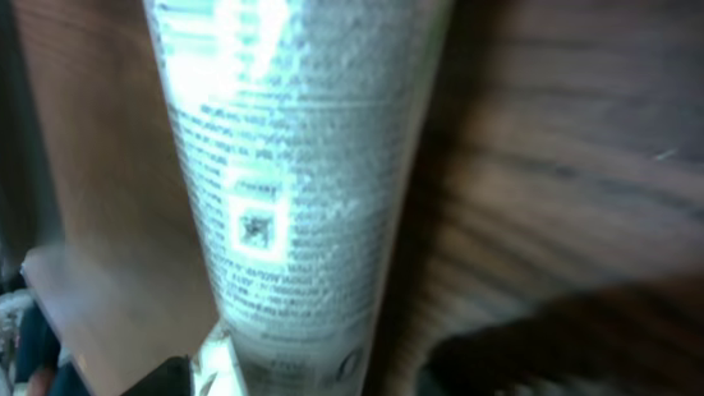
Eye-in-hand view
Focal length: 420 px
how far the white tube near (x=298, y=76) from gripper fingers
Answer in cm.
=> approximately 6.9 cm
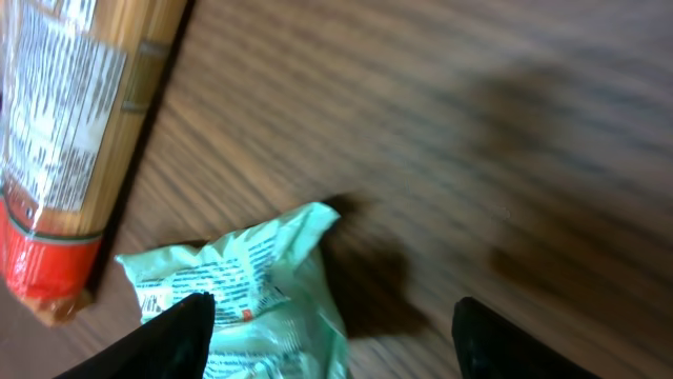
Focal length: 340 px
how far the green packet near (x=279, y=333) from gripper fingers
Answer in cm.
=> approximately 2.4 cm
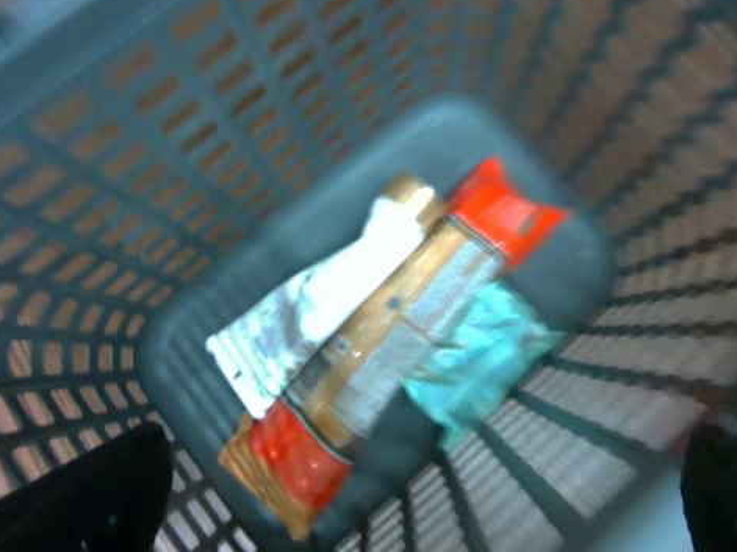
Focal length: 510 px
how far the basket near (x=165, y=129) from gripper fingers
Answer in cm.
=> approximately 24.1 cm
